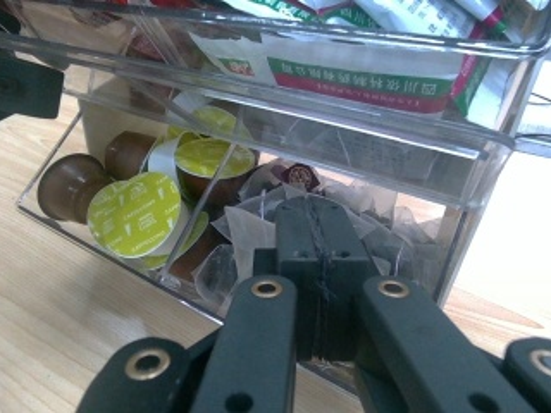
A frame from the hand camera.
From the camera, pixel x=438, y=116 is more distant than pixel x=391, y=391 by 1.9 inches.
Judging by eye, pixel x=216, y=240 is 9.2 inches from the camera.
Of the pair pixel x=367, y=265 and pixel x=390, y=71, the one farther out is pixel x=390, y=71.
Looking through the camera, pixel x=377, y=389 is about 2.7 inches away.
Along the camera's viewing axis, pixel x=376, y=31 is 4.1 inches out.
